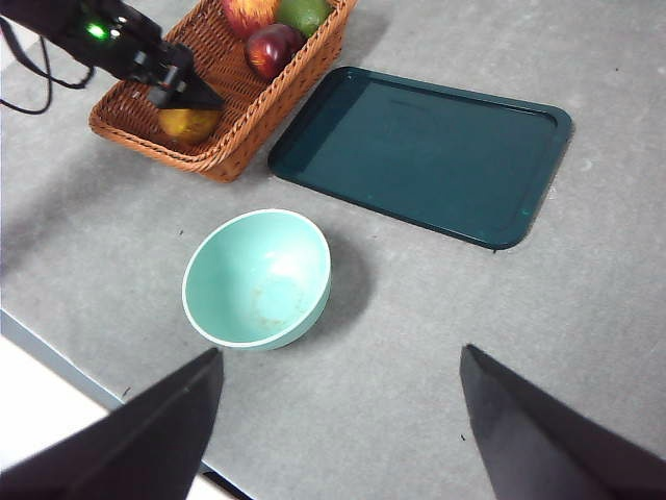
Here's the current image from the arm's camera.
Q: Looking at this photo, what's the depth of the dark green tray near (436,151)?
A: About 45.0 centimetres
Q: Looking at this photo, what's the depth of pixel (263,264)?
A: About 42.1 centimetres
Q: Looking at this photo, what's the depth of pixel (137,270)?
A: About 46.0 centimetres
